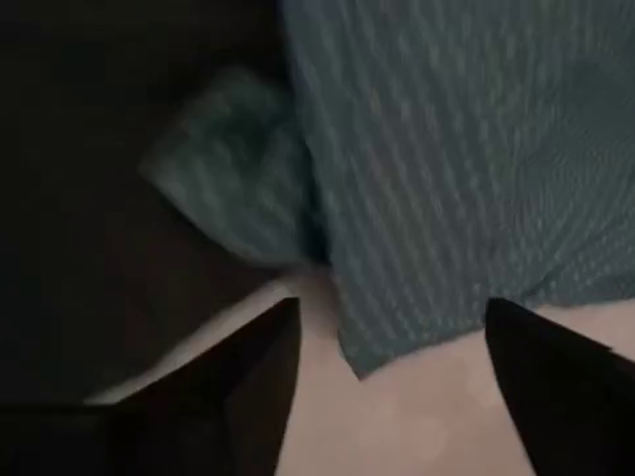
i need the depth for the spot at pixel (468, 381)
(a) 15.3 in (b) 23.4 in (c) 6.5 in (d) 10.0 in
d
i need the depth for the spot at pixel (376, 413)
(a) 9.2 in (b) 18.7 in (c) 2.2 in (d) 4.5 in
a
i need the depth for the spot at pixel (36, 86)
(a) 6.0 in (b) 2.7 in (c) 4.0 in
a
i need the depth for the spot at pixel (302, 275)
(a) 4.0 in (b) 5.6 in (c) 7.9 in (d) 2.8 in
c
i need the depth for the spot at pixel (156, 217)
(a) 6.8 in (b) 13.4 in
a
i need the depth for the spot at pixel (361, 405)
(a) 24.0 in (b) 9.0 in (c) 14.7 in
b
